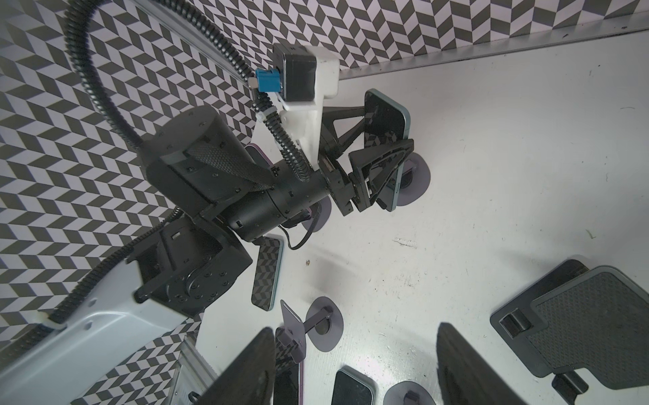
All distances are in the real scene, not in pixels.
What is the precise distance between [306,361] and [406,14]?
0.559 m

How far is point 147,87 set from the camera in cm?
51.5

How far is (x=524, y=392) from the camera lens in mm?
256

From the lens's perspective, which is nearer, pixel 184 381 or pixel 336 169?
pixel 336 169

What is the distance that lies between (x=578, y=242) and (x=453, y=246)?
0.421 ft

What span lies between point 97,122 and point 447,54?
2.222ft

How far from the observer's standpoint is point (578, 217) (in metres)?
0.260

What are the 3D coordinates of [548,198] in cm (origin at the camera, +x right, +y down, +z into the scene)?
(25.7, -1.4, 27.8)

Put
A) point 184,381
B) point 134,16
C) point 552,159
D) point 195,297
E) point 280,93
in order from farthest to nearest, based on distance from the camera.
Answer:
point 184,381 > point 134,16 > point 552,159 > point 195,297 > point 280,93

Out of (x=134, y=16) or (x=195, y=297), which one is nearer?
(x=195, y=297)

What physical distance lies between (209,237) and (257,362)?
0.163 m

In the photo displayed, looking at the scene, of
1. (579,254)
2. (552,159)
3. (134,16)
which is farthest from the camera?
(134,16)

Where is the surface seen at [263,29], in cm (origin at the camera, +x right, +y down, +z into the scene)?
(-15.4, -34.9, 46.6)

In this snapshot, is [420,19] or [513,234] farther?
[420,19]

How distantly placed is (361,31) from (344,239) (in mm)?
340

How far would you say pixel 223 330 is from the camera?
0.556 metres

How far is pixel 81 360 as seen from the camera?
6.70 inches

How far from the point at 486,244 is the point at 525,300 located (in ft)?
0.230

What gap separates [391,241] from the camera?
369mm

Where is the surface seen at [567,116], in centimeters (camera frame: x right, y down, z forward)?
(28.8, -11.2, 28.5)

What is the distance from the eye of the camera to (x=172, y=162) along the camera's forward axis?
163mm

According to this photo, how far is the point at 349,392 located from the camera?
35.6cm

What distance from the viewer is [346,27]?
0.393 meters
